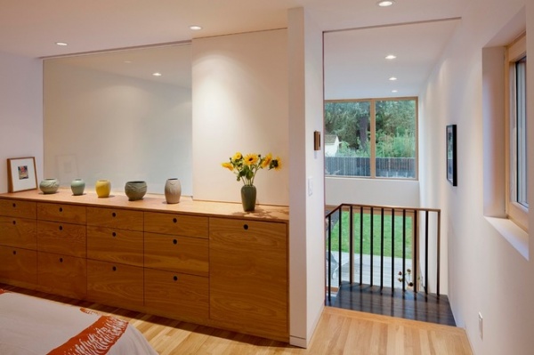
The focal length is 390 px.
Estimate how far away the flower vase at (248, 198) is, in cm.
292.4
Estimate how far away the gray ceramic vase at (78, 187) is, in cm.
373.4
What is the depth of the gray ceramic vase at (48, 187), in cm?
384.0
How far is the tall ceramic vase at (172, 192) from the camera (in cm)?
326.4
